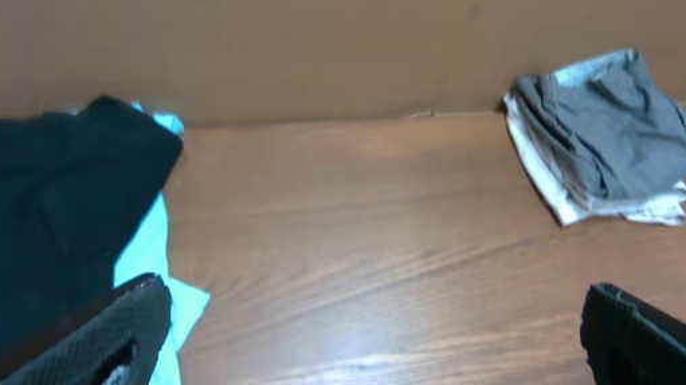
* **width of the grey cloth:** 0.270m
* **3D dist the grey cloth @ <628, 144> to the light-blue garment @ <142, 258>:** 0.763m
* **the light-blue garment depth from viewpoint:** 0.532m
